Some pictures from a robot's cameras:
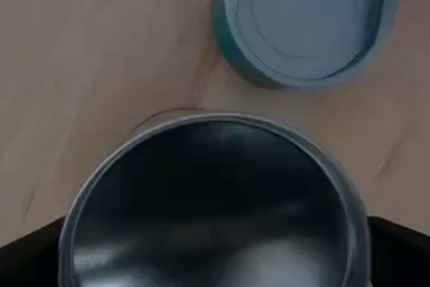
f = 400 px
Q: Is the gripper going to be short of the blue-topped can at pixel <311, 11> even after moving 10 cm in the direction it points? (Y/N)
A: N
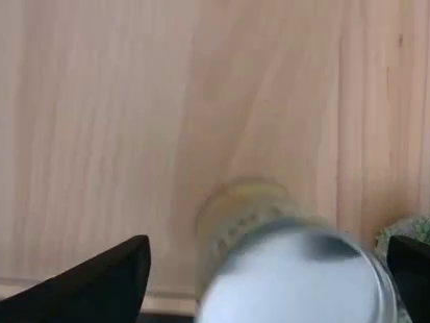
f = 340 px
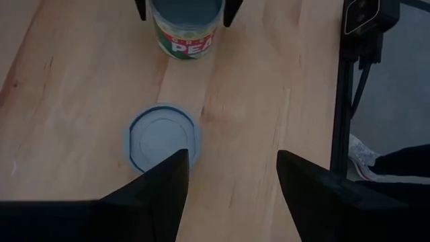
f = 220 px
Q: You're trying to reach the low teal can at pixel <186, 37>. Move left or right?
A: left
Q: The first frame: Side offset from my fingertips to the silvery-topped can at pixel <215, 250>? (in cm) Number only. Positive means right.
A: -0.5
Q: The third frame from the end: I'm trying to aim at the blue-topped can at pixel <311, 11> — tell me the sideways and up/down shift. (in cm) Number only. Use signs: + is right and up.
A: +3.3, +6.0
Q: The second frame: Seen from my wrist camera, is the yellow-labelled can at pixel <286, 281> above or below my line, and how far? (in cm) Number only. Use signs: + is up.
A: -1.0
